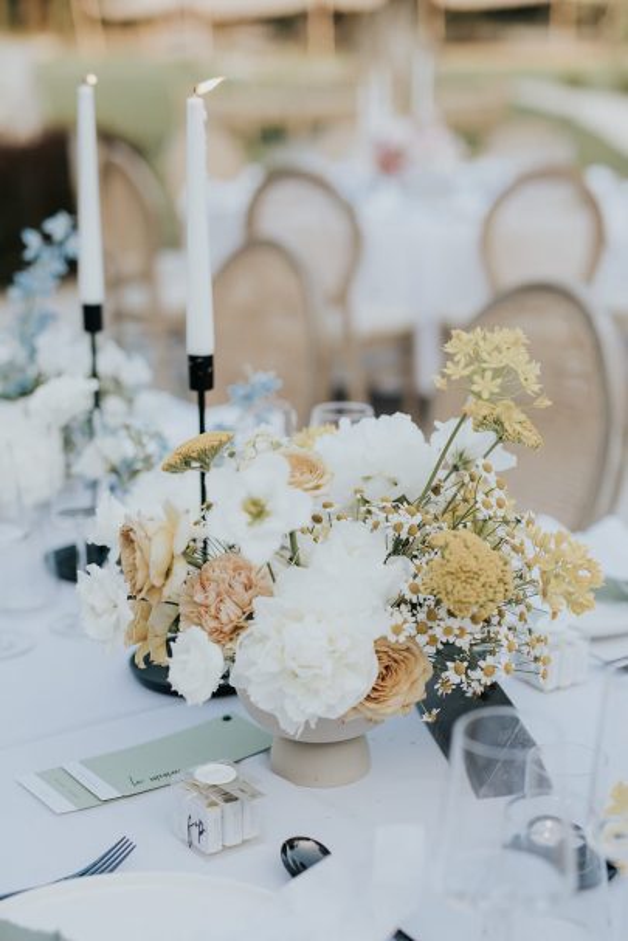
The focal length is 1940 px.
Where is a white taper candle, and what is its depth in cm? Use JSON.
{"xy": [199, 231], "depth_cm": 156.3}
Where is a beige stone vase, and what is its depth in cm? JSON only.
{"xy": [317, 749], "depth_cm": 146.3}
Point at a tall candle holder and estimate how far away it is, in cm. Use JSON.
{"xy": [200, 389], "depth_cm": 161.5}
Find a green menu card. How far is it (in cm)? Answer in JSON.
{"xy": [143, 765], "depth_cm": 149.8}
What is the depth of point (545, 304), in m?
2.35
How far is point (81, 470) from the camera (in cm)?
186.3
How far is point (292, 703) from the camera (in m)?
1.35
